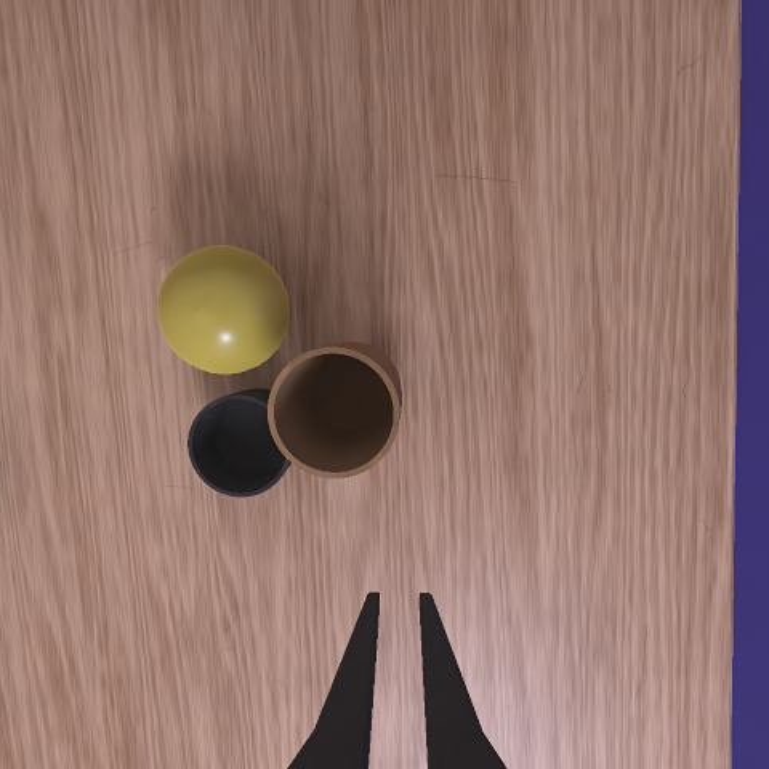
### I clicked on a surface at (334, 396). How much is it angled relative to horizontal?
0 deg.

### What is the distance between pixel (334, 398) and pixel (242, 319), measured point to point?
5.2 cm.

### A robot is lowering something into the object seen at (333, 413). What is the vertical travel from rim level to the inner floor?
5.5 cm.

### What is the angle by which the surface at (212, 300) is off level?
11 deg.

